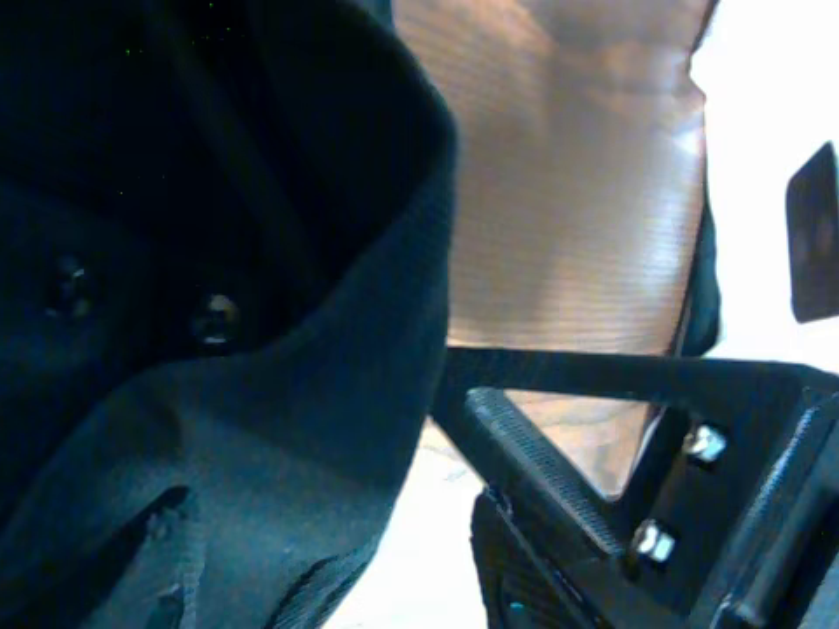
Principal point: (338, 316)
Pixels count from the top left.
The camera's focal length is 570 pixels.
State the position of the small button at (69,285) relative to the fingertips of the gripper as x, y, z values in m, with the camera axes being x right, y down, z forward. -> -0.062, -0.041, 0.037
